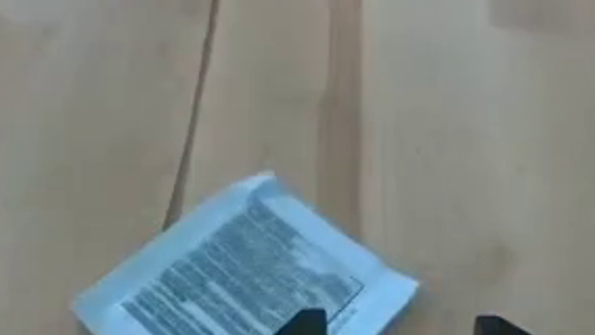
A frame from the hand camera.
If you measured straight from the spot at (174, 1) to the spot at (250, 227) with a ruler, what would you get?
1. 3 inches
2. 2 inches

1.

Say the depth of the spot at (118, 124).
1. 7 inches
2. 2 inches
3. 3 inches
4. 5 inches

1.

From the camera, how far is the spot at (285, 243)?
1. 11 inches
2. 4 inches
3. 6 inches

3.

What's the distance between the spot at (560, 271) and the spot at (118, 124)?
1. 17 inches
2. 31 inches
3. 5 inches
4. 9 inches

3.

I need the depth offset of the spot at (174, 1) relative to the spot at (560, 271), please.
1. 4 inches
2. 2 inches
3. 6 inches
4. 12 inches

2.

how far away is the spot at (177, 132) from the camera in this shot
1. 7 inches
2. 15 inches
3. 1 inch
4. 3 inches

1.

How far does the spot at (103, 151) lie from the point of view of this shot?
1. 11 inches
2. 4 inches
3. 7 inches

3.

